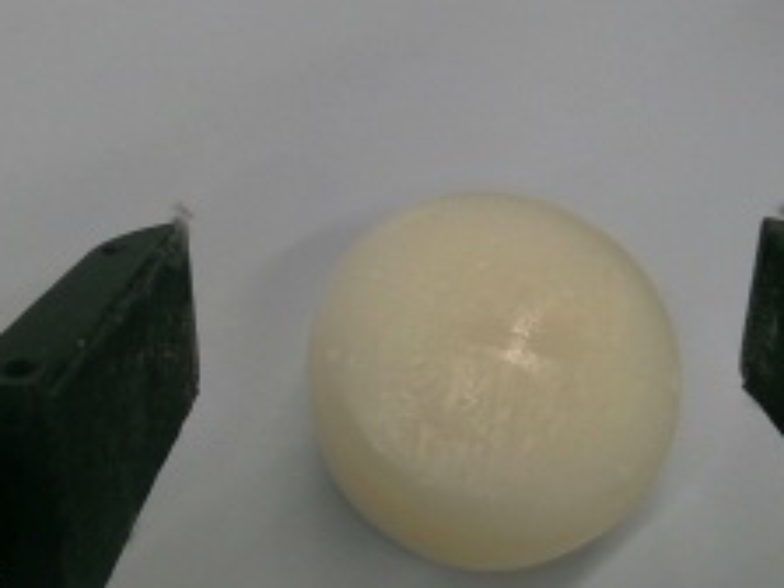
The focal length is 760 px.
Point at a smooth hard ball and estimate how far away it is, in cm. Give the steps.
Location: (498, 362)
Endpoints: (493, 197), (493, 568)
Size in the image = 568 − 197 = 371 px
True size ≈ 6.3 cm
Depth = focal length × true size ÷ size in the image = 760 × 6.3 ÷ 371 = 12.9 cm
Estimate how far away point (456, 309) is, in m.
0.126
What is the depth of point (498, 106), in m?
0.199
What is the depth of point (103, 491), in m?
0.072
